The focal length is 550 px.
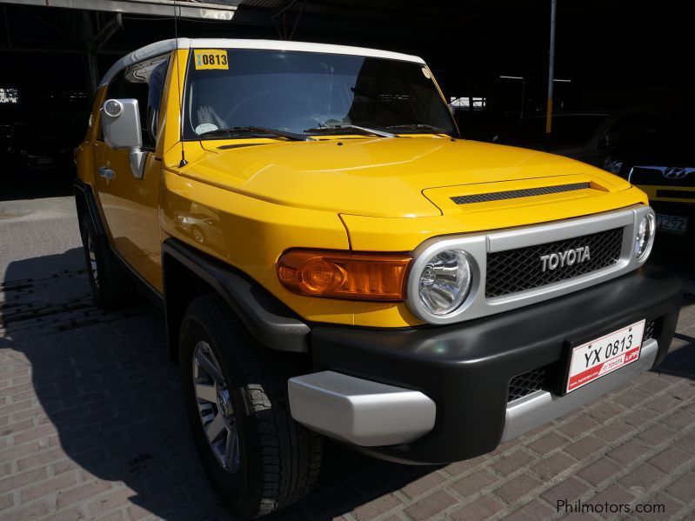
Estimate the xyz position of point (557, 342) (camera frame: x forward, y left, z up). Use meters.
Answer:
(1.76, -0.67, -0.26)

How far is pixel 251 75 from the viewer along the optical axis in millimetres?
2816

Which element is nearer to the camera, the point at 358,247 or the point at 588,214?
the point at 358,247

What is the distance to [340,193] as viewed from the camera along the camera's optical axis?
1823 millimetres

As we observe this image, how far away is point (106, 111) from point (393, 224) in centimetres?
172

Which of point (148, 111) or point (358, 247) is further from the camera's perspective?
point (148, 111)

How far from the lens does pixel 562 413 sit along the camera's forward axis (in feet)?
6.28

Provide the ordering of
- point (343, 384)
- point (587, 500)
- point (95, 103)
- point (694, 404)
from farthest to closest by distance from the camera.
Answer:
point (95, 103)
point (694, 404)
point (587, 500)
point (343, 384)

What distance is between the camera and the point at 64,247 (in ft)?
23.9

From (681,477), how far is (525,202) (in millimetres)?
1465

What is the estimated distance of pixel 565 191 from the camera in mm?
2135

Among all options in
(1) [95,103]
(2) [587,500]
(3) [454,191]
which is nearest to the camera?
(3) [454,191]

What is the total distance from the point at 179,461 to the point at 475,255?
5.77ft

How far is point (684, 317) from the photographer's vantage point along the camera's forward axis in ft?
13.5

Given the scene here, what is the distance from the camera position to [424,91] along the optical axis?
11.5ft

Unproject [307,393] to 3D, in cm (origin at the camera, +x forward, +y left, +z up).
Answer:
(164, 12, -40)

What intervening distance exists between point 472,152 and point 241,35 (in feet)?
46.6

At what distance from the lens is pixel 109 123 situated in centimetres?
268

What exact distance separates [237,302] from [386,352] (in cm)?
54

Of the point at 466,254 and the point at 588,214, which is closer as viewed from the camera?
the point at 466,254

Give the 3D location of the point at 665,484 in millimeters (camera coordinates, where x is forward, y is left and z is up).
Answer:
(2328, -1347, -949)

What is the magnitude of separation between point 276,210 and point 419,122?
1.83 m

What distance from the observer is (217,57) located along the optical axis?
2.79 meters
